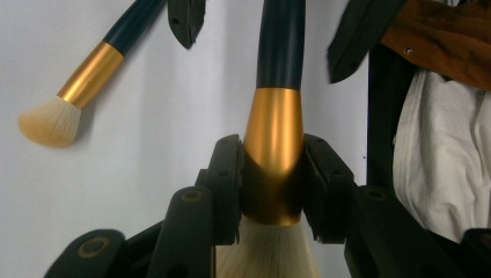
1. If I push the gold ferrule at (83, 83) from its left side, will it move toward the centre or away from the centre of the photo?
Toward the centre.
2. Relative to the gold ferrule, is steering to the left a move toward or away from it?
Toward.
